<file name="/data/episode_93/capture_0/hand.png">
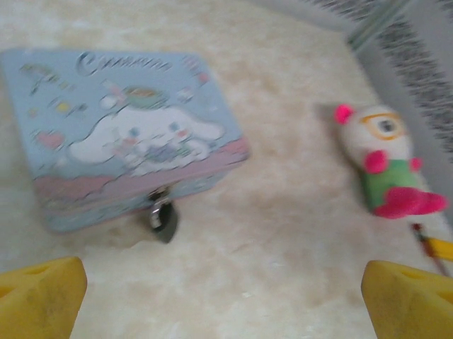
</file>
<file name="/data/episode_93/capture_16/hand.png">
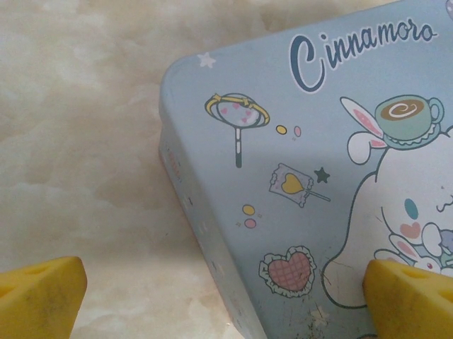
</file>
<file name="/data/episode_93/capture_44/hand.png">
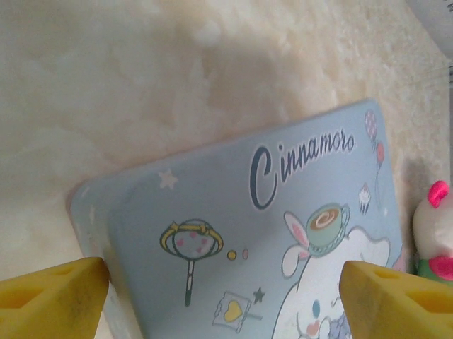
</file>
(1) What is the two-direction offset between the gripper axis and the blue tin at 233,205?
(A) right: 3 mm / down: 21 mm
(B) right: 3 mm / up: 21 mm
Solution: B
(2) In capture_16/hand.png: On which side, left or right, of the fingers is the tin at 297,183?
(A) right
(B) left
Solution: A
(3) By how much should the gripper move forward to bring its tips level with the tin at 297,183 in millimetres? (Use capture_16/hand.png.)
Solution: 14 mm.
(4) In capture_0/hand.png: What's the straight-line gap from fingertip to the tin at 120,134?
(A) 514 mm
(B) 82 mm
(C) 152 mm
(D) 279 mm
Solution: C
